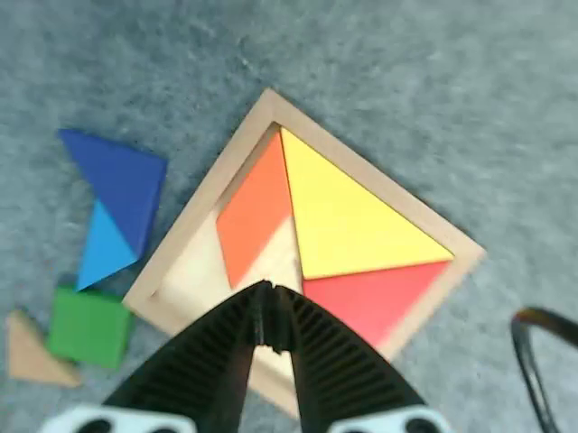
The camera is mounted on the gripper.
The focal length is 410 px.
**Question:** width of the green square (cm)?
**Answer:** 3.8

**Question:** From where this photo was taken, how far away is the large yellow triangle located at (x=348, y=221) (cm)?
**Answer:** 18.1

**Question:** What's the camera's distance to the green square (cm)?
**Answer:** 19.8

